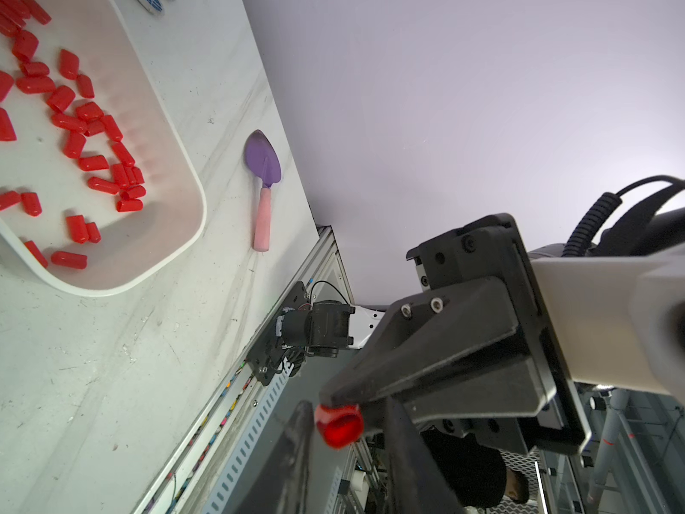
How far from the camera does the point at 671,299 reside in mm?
71

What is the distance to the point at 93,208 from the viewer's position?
293 millimetres

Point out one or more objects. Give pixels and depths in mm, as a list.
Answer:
- sleeve [341,426]: 93 mm

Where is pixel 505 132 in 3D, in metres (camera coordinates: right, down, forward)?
(0.321, -0.229, 0.549)

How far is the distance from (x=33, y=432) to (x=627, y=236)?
438mm

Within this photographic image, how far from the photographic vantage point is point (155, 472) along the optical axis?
0.336 m

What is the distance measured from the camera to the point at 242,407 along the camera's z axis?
46.1 centimetres

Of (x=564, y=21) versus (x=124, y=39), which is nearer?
(x=124, y=39)

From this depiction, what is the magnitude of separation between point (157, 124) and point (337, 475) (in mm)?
781

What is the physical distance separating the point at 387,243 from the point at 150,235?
0.558m

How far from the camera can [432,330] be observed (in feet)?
0.367

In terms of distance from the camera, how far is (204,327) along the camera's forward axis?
406 millimetres

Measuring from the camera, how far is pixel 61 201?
27.0cm

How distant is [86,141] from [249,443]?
1.430 ft

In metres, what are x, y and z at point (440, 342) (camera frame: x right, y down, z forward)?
(0.038, 0.030, 0.108)

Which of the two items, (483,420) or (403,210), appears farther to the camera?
(403,210)

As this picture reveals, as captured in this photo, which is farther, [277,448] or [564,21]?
[564,21]

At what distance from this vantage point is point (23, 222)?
24.7 centimetres
